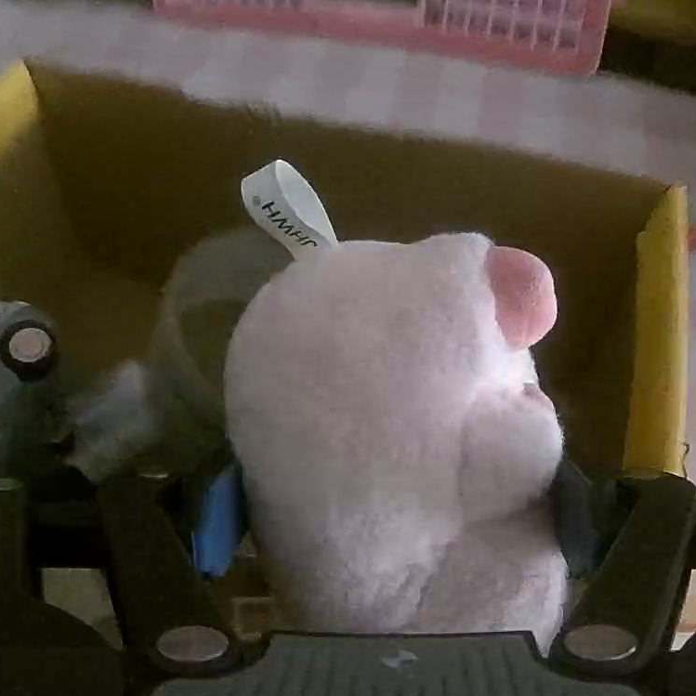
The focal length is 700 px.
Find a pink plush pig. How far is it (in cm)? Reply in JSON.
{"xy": [395, 431], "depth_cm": 10.5}
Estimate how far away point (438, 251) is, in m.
0.111
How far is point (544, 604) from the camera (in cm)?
10.7
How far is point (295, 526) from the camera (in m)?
0.107
